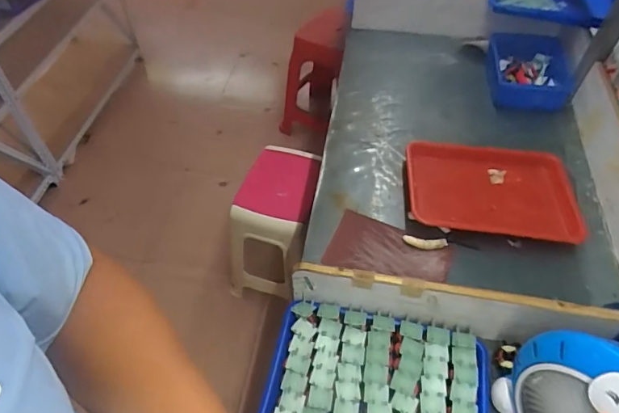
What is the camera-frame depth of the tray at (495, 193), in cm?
94.9
